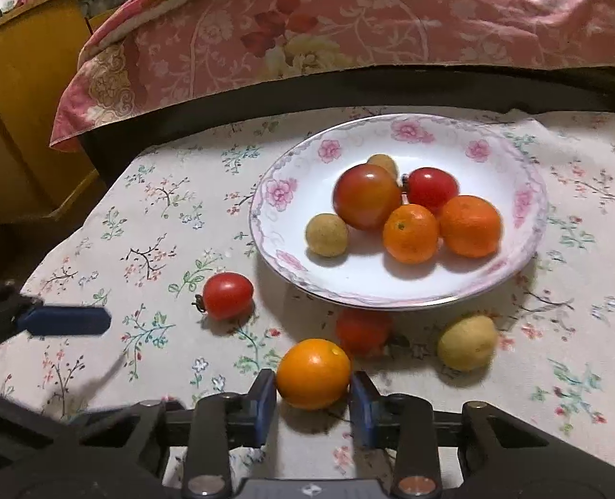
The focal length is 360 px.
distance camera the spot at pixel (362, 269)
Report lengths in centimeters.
It's roughly 20.0 cm from the lens.

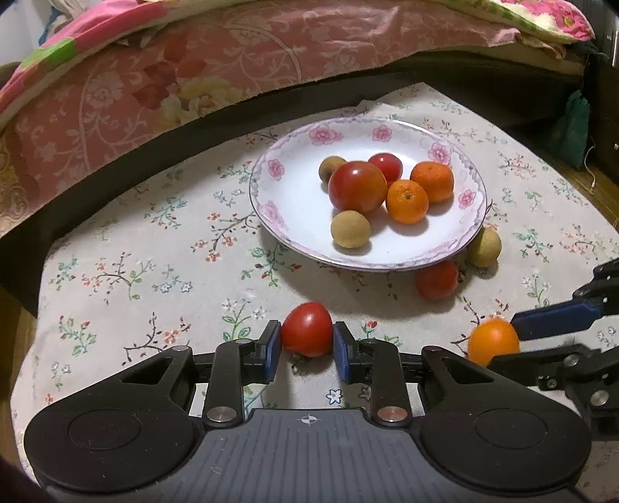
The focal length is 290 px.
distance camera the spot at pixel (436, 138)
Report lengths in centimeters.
It's roughly 22.7 cm from the lens.

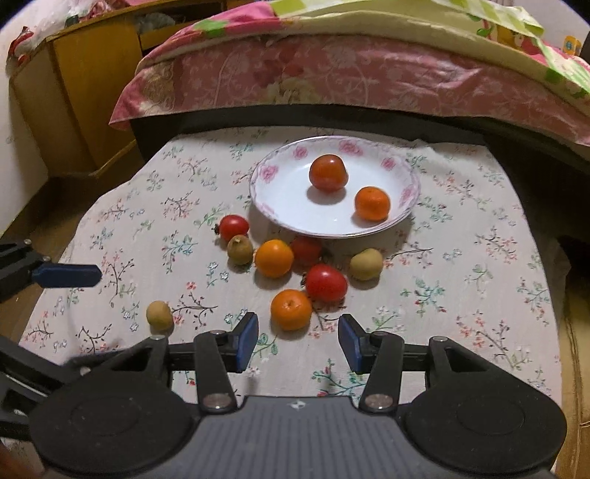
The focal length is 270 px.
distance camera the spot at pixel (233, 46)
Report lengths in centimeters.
It's roughly 33.6 cm from the lens.

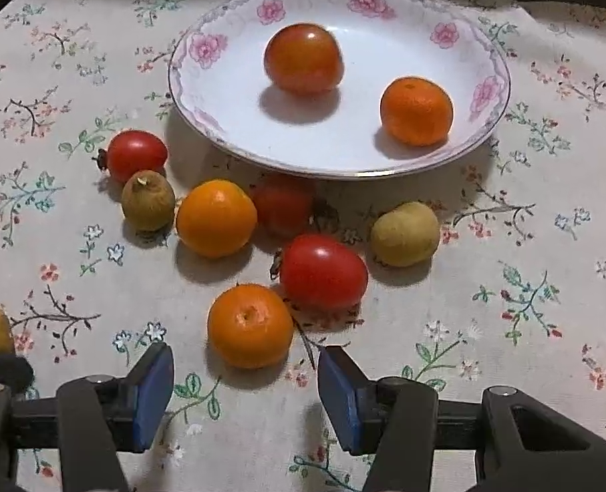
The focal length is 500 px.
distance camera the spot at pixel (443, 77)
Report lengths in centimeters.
It's roughly 26.9 cm from the lens.

